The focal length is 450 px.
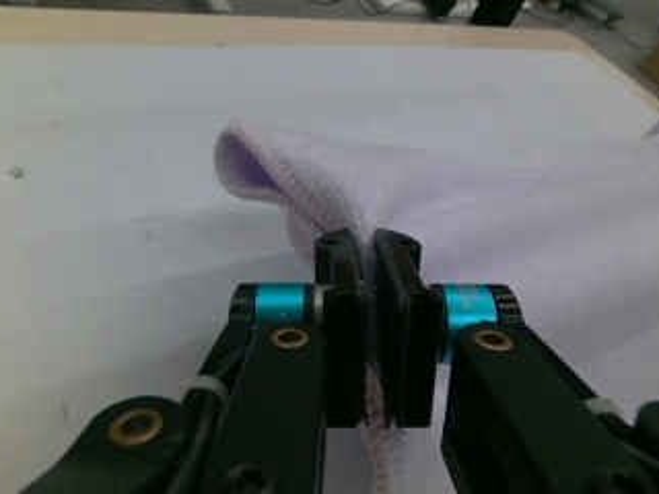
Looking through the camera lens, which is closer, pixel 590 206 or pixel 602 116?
pixel 590 206

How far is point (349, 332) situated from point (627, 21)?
391.6cm

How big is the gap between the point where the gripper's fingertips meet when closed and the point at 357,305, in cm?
3.2

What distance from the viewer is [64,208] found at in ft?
0.556

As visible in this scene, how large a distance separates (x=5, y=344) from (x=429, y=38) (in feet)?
1.245

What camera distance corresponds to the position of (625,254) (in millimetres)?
191

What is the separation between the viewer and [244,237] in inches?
7.37

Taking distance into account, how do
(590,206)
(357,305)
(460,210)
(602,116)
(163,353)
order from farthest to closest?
(602,116), (590,206), (460,210), (163,353), (357,305)

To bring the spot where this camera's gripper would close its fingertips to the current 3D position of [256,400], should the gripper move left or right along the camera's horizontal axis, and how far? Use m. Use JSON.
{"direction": "left", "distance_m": 0.017}

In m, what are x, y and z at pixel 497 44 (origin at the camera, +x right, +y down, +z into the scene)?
(0.161, -0.196, 0.431)

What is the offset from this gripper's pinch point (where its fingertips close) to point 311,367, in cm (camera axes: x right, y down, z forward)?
(-1.0, 1.1, -4.8)

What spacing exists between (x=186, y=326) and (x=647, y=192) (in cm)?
22.0

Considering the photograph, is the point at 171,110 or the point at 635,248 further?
the point at 171,110

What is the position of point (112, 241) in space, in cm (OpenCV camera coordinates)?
(-8.3, -0.2, 16.7)

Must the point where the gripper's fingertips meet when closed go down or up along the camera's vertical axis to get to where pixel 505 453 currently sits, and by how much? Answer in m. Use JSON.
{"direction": "down", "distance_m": 0.020}

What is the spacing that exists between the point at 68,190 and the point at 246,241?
74mm

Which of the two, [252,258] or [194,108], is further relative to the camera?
[194,108]

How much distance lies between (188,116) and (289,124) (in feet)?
0.177

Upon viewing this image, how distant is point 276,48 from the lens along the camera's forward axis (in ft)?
0.965

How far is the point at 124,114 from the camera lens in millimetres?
211

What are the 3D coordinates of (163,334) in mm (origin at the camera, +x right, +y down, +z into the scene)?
(-57, 30, 151)

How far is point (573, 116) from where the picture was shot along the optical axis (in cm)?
37.6

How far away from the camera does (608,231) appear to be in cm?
19.6

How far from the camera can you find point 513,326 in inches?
3.14

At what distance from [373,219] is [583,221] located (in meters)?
0.111

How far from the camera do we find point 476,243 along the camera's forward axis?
171 mm

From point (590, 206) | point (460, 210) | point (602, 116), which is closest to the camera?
point (460, 210)
